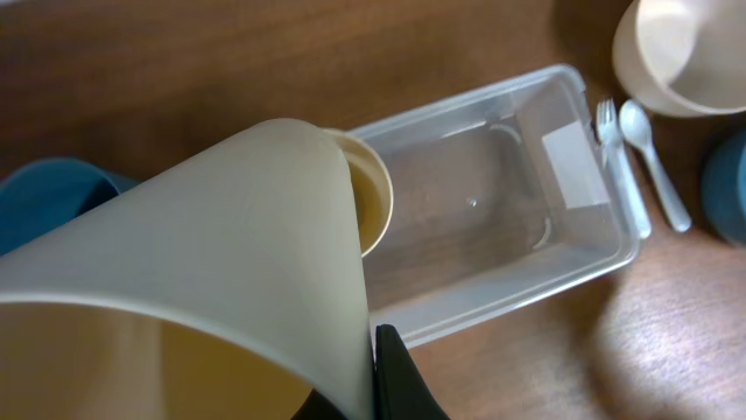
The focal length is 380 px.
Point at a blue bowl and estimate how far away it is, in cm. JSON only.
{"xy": [724, 175], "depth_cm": 38.8}
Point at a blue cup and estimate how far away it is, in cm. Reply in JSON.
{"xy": [58, 187], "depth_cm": 27.2}
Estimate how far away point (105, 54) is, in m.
0.414
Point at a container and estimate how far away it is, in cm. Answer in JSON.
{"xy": [511, 228], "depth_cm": 42.3}
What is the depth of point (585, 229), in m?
0.377
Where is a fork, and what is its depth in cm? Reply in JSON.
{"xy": [607, 124], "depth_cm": 42.8}
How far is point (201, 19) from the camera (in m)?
0.421
